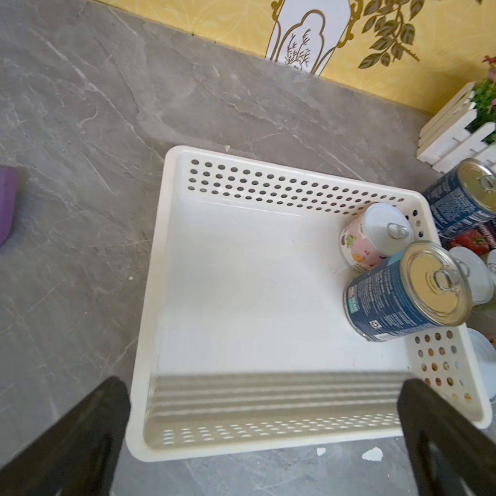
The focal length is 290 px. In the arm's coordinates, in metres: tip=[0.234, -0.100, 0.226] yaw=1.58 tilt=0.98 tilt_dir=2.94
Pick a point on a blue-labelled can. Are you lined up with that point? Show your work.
Blue-labelled can: at (408, 296)
Going straight down, the gripper lands at: (190, 391)
Offset right in the image ~ 0.193 m
Offset up in the image ~ 0.079 m
Image right, in the arm's axes = (cos(yaw), sin(yaw)) = (cos(1.58), sin(1.58)) = (-0.009, 1.000)
Image up, in the arm's axes = (-sin(yaw), cos(yaw)) = (-1.000, -0.009)
Move = offset right * image right + offset up * image up = 0.193 * (-0.009, 1.000) + 0.079 * (-1.000, -0.009) = (-0.081, 0.192) m
New position = tip + move = (0.234, -0.100) + (-0.081, 0.192) = (0.153, 0.092) m
Distance to move = sqrt((-0.081)**2 + 0.192**2) = 0.208 m
Lined up (within 0.02 m)? 0.208 >= 0.02, so no
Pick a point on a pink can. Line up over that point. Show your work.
Pink can: at (377, 235)
Going straight down, the gripper lands at: (190, 391)
Offset right in the image ~ 0.211 m
Offset up in the image ~ 0.166 m
Image right, in the arm's axes = (cos(yaw), sin(yaw)) = (cos(1.58), sin(1.58)) = (-0.009, 1.000)
Image up, in the arm's axes = (-sin(yaw), cos(yaw)) = (-1.000, -0.009)
Move = offset right * image right + offset up * image up = 0.211 * (-0.009, 1.000) + 0.166 * (-1.000, -0.009) = (-0.168, 0.210) m
New position = tip + move = (0.234, -0.100) + (-0.168, 0.210) = (0.066, 0.110) m
Distance to move = sqrt((-0.168)**2 + 0.210**2) = 0.269 m
Lined up already (within 0.02 m)? 0.269 >= 0.02, so no
